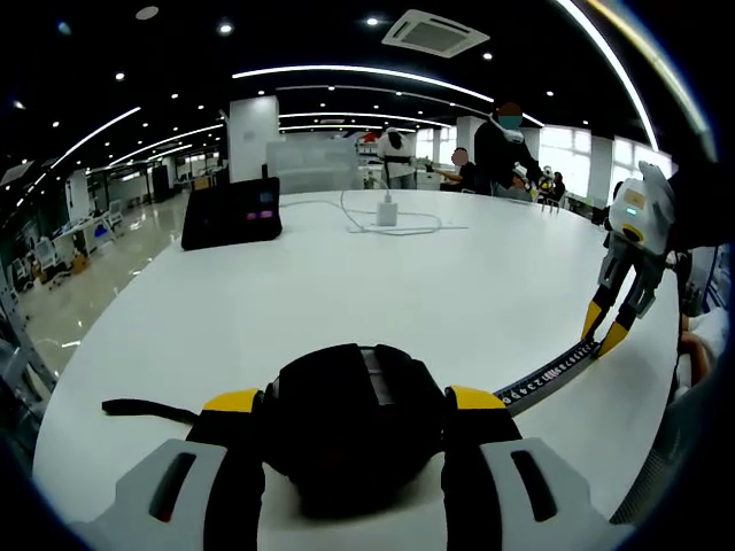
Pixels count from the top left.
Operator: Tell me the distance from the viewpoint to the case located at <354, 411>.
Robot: ~0.08 meters
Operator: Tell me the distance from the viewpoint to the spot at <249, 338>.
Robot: ~0.22 meters
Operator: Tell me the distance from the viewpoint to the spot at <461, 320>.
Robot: ~0.25 meters
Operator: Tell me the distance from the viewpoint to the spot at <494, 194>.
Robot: ~1.28 meters
